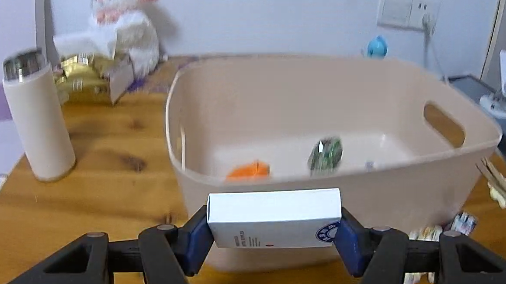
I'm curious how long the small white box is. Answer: Around 0.054 m
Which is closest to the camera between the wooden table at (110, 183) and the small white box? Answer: The small white box
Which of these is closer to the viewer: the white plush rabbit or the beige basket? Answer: The beige basket
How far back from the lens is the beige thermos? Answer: Around 0.294 m
